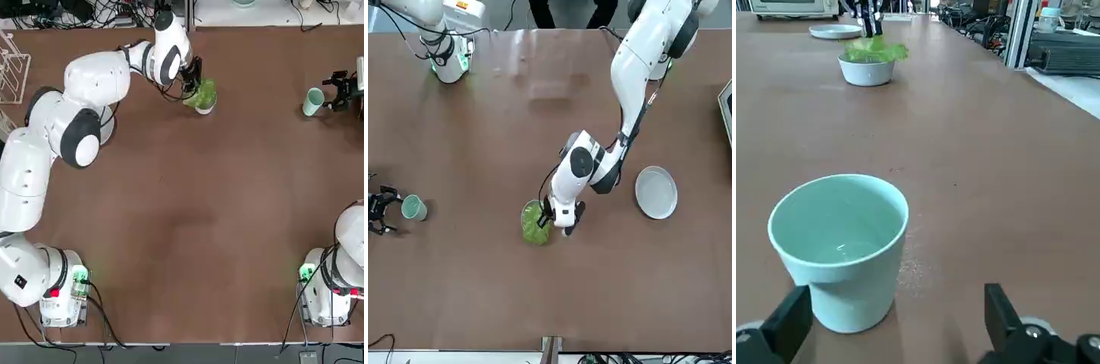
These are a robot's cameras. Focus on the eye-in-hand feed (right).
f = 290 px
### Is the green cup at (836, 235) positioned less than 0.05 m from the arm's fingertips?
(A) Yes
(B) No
(B) No

